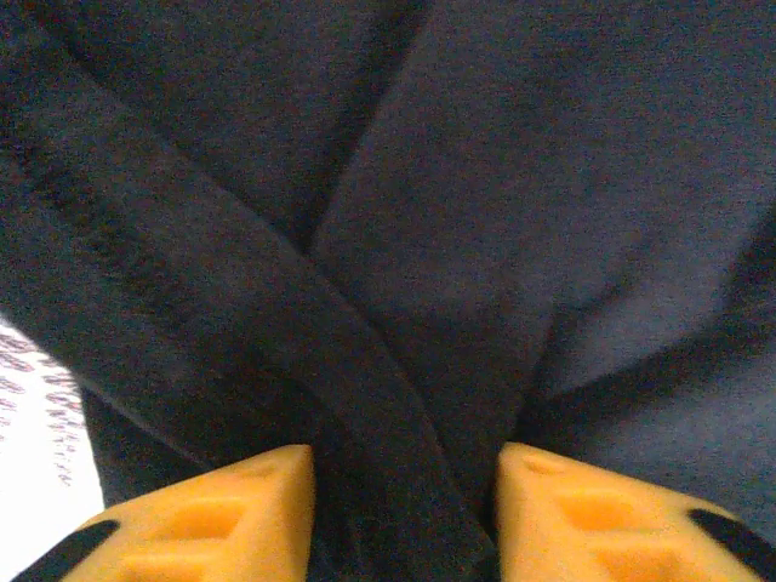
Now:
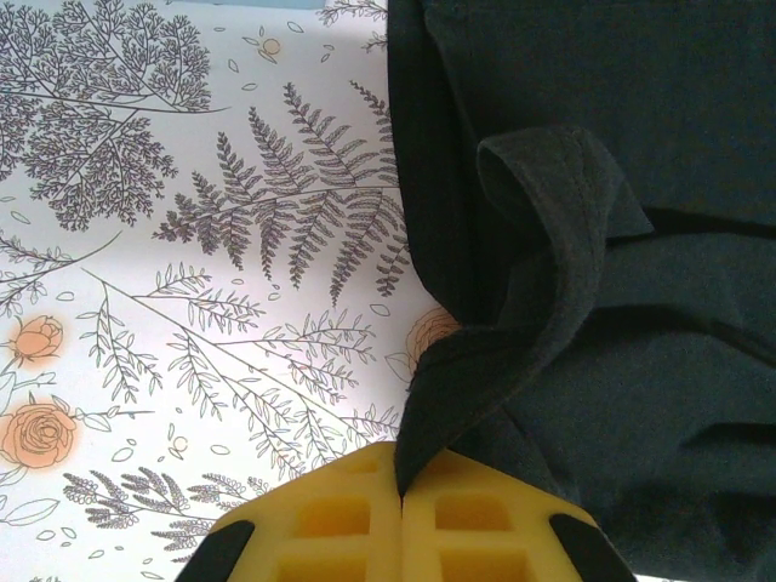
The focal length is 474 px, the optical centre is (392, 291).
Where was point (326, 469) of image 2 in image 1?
on the gripper
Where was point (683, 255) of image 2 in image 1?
out of view
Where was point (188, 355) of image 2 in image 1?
out of view
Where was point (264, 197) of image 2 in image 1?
out of view
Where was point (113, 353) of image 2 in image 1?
out of view
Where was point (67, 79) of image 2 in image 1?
out of view
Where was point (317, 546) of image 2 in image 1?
on the gripper
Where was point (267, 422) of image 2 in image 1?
out of view
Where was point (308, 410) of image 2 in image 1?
out of view
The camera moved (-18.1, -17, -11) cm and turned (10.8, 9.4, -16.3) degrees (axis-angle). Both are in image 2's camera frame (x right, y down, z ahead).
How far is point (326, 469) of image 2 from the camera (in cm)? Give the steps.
In image 1: it moves with the camera, so can't triangulate
Estimated depth ≈ 7.9 cm
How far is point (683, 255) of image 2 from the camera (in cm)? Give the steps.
In image 1: out of view, so can't triangulate
Estimated depth ≈ 22.5 cm
